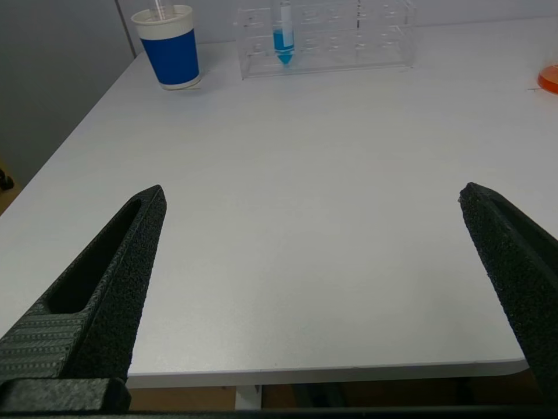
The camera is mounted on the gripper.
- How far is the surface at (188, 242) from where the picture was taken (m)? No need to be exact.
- 0.30 metres
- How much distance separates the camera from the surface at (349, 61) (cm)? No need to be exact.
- 53 centimetres
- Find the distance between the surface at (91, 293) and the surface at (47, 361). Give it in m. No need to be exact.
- 0.02 metres
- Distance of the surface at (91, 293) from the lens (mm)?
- 85 millimetres
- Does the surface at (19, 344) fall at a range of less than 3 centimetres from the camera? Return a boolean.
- false
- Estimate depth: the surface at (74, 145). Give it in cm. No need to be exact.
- 43 centimetres
